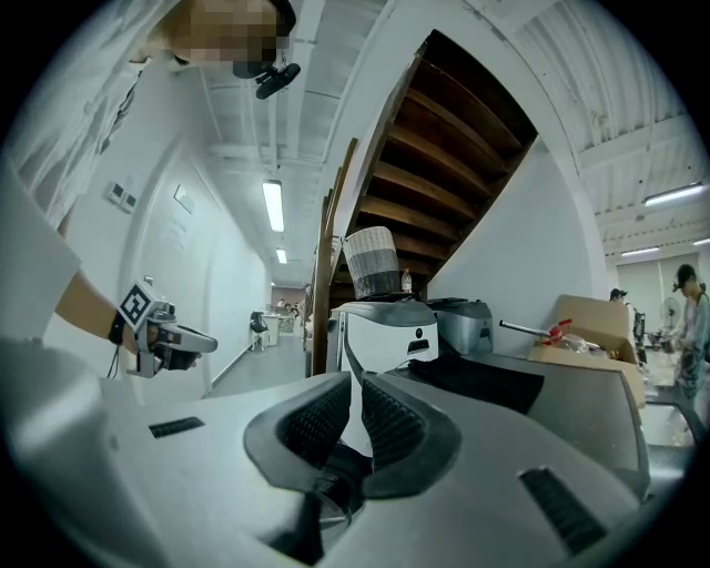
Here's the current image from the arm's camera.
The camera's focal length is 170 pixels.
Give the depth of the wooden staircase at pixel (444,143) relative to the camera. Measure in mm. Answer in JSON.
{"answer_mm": 923}
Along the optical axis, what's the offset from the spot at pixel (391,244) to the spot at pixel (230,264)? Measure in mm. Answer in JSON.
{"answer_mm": 995}
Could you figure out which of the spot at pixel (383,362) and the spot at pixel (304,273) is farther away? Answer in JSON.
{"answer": "spot at pixel (304,273)"}
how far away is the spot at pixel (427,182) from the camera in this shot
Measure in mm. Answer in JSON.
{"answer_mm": 1169}
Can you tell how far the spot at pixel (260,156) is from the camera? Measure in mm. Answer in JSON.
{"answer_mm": 1159}
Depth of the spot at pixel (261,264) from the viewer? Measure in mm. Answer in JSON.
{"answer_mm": 3732}
